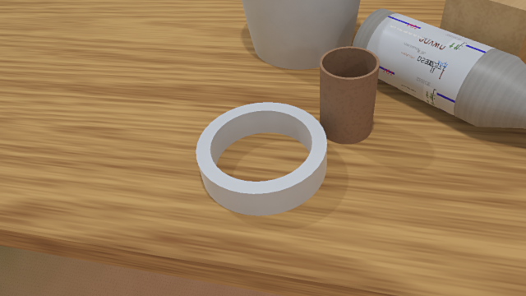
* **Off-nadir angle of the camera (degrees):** 46°
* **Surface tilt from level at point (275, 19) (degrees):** 85°
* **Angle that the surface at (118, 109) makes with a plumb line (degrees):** 90°
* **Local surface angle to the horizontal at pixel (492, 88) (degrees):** 55°
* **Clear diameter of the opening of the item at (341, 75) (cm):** 3.9 centimeters
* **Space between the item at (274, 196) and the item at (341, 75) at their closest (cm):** 0.9 centimeters
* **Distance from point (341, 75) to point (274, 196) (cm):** 12.2 centimeters
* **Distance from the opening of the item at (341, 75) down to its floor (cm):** 5.6 centimeters
